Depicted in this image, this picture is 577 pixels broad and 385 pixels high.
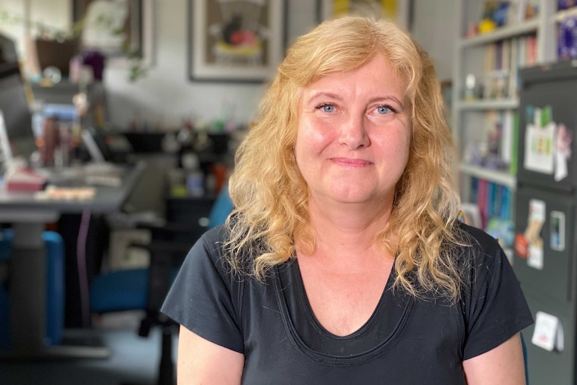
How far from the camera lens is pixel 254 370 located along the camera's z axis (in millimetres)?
1245

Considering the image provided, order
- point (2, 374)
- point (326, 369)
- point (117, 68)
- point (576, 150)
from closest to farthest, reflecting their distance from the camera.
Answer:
point (326, 369) → point (576, 150) → point (2, 374) → point (117, 68)

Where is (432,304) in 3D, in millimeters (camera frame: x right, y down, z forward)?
(251, 195, 1276)

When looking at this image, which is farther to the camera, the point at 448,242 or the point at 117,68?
the point at 117,68

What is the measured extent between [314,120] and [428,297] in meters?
0.37

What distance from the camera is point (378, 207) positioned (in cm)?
137

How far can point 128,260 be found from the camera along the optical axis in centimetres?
512

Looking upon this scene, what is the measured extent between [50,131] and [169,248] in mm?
1647

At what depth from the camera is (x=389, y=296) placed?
1282 mm

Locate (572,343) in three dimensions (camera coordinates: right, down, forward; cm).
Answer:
(92, 49, 238)

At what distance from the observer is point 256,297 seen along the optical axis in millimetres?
1275

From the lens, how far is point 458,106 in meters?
4.31

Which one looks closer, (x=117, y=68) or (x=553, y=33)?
(x=553, y=33)

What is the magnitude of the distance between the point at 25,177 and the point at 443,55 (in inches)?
128

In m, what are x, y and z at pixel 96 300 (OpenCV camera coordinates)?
(-0.75, 0.42, 2.85)

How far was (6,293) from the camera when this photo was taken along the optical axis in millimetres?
3576

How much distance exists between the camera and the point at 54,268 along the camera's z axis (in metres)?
3.63

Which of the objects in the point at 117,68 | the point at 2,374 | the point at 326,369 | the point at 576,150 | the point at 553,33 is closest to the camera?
the point at 326,369

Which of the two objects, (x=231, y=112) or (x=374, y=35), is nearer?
(x=374, y=35)

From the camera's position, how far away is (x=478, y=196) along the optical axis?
164 inches

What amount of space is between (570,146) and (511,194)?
130cm

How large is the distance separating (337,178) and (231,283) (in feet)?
0.86

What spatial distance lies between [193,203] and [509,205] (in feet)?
8.58
